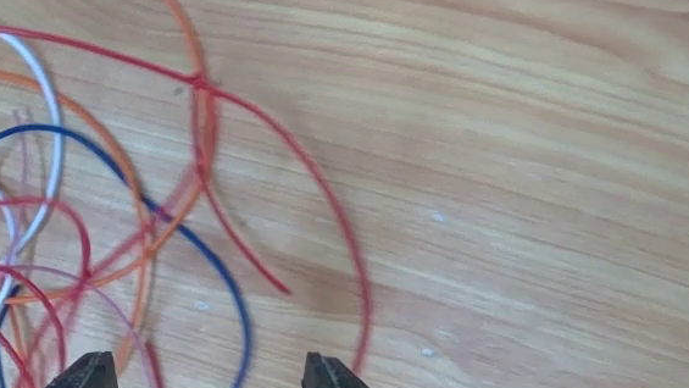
Is the spot at 388,71 out past 12 centimeters from the camera? Answer yes or no.
Answer: yes
What depth would a depth sensor at the camera report for the spot at 366,242, in cm? Reply in plain English.
Answer: About 23.7 centimeters from the camera.
Quick check: how far is the spot at 388,71 from the spot at 314,344, in cm? Reply in plain English.
Answer: Approximately 8.3 centimeters.
Quick check: how far is the spot at 418,70 from the spot at 485,142, in cm? Reply in plain English.
Answer: I get 2.8 centimeters.
